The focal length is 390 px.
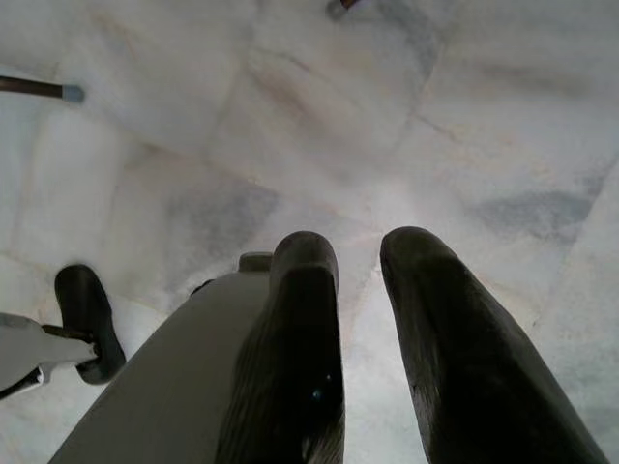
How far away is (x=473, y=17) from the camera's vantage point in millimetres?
605

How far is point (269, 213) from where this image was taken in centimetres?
62.7

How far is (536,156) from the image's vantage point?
623 millimetres

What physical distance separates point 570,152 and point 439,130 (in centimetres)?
21.5

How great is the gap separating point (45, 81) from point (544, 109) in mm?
792

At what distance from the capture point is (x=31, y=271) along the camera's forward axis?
0.638 metres

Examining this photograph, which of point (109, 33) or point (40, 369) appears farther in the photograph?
point (109, 33)

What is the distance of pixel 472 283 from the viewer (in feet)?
0.229

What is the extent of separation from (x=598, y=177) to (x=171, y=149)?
688mm

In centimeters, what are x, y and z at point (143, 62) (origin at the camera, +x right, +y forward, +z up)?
(-26.3, 61.6, 26.6)

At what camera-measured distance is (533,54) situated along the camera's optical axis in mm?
608

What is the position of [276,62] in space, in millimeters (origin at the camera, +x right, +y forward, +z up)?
(-53, 614, 265)

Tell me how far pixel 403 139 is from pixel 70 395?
68.8 cm

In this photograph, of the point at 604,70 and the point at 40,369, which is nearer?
the point at 40,369

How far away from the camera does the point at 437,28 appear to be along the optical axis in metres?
0.607

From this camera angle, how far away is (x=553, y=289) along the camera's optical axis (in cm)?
62.9

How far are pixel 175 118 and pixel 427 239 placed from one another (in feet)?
2.009

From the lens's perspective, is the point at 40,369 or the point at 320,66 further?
the point at 320,66

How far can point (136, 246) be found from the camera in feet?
2.074

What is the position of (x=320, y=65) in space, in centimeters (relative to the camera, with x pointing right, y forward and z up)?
(1.7, 61.4, 26.0)

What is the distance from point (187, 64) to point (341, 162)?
0.290 metres
